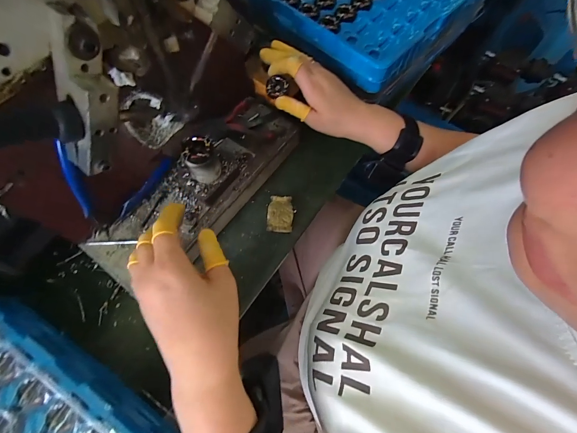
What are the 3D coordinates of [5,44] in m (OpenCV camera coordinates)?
(-0.141, -0.086, 0.139)

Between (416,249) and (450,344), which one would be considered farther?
(416,249)

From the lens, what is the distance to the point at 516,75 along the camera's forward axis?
2.768 feet

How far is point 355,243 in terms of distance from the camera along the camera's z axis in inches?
12.71

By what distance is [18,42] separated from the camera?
0.14 m

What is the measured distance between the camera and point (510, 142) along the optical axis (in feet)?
0.85

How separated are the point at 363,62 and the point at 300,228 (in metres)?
0.23

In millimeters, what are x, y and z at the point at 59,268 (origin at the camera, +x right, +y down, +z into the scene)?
(-293, 66, 361)

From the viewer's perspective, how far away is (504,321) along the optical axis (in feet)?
0.56

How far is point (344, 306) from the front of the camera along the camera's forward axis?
27.4 centimetres

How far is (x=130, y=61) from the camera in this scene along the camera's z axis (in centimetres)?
17.9

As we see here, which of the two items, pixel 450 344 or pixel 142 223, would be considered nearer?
pixel 450 344

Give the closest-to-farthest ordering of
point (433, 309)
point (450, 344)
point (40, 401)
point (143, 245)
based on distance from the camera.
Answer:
point (450, 344)
point (433, 309)
point (143, 245)
point (40, 401)

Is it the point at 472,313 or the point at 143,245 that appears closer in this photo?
the point at 472,313

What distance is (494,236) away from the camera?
8.42 inches

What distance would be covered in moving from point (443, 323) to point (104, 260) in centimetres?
33.7

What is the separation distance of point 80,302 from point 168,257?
0.23 m

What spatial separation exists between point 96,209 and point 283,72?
276 millimetres

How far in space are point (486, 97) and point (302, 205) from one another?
711 millimetres

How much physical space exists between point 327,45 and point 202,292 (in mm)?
368

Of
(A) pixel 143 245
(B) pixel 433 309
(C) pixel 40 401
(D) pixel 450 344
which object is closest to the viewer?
(D) pixel 450 344

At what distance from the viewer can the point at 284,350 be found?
19.42 inches

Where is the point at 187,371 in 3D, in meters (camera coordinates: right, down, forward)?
(-0.072, 0.109, 0.202)
